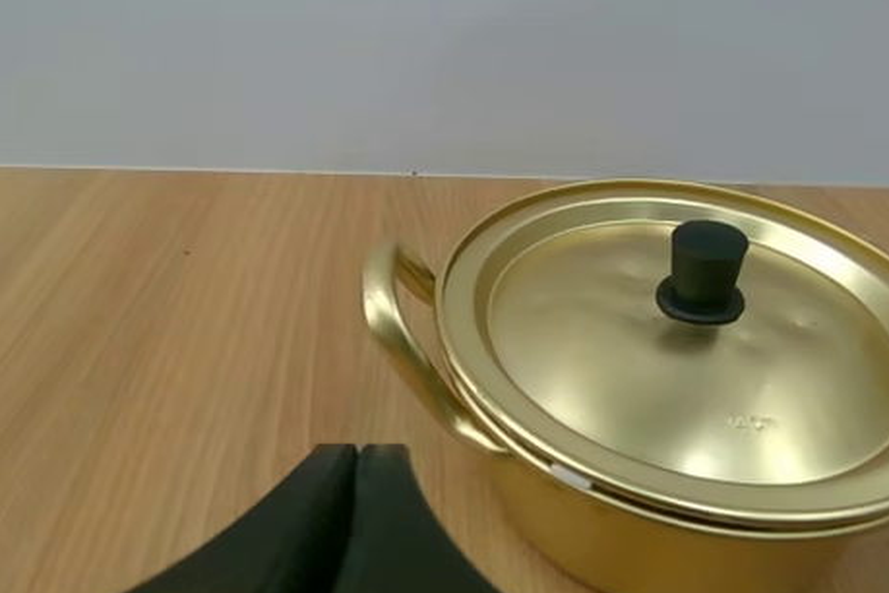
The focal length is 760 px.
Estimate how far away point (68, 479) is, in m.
0.273
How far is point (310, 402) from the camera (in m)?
0.309
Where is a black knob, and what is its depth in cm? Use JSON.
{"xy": [698, 293], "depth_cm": 23.4}
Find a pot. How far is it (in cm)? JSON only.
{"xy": [704, 386], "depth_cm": 21.7}
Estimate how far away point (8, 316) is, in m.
0.348
